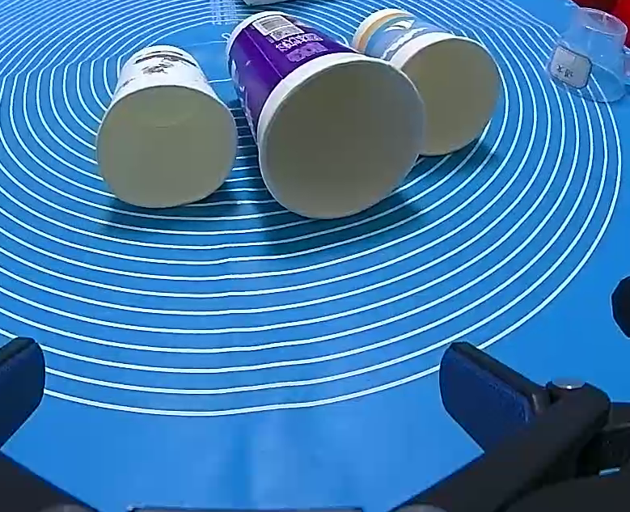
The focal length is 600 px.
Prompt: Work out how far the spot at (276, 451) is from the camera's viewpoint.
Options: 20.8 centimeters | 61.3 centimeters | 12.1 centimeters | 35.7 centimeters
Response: 20.8 centimeters

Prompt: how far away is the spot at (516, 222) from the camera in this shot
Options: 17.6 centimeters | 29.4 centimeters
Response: 29.4 centimeters

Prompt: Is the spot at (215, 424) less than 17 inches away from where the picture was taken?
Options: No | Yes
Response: Yes

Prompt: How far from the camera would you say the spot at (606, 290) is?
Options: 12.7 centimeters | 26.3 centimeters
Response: 26.3 centimeters

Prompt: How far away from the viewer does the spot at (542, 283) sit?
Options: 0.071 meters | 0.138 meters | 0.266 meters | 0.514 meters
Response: 0.266 meters

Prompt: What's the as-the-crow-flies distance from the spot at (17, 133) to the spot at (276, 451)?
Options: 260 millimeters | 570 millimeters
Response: 260 millimeters

